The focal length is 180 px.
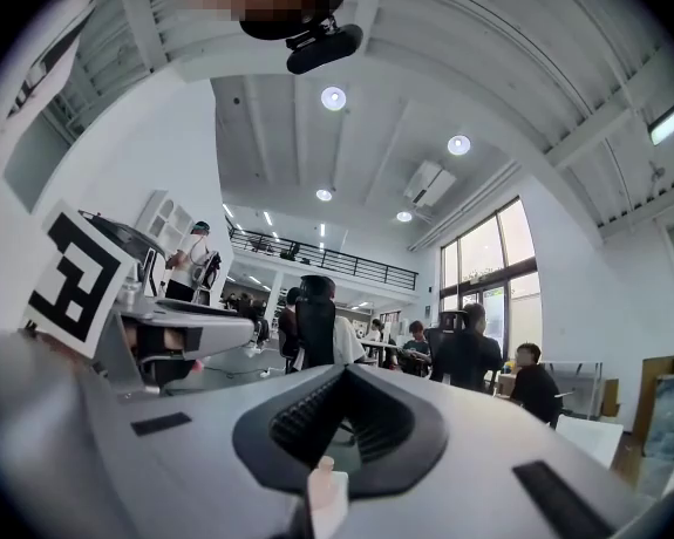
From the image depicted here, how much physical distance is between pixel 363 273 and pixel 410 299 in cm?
214.6

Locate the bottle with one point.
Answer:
(325, 480)

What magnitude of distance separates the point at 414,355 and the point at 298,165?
6.54m

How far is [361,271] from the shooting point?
6.81 metres

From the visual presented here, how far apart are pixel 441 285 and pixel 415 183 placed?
3.57m

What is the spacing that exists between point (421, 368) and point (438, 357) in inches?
40.87

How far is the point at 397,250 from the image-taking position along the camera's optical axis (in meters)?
7.24

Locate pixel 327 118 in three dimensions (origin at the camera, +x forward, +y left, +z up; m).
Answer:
(4.229, 0.317, 4.331)

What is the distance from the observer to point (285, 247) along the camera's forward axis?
6854mm

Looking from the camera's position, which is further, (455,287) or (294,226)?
(294,226)

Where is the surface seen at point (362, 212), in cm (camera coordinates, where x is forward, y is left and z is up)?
(703.9, -104.7, 234.5)

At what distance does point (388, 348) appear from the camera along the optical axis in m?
2.08

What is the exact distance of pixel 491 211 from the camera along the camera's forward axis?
3884 millimetres

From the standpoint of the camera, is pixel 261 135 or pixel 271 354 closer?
pixel 271 354

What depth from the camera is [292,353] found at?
173.7 cm

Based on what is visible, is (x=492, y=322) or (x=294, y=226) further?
(x=294, y=226)

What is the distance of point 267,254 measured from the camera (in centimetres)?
622.7

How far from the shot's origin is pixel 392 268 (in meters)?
6.96
